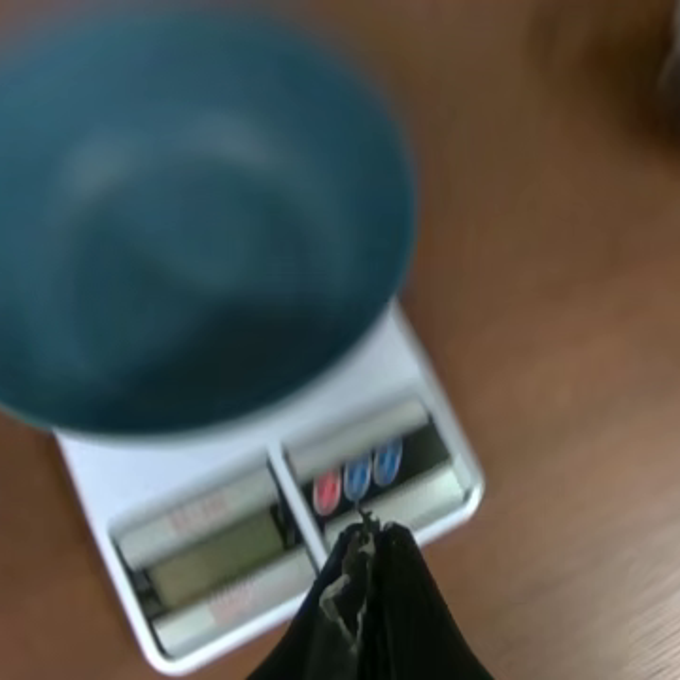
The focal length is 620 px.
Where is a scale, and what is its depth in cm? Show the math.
Location: (221, 507)
Edge pixels: (105, 560), (452, 415)
Span in the image = √((452 − 105)² + (560 − 415)²) = 376 px
True span ≈ 15.6 cm
Distance from the camera = focal length × true span ÷ span in the image = 620 × 15.6 ÷ 376 = 25.7 cm
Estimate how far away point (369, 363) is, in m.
0.281
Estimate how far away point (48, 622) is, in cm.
25.1
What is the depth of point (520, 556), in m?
0.284
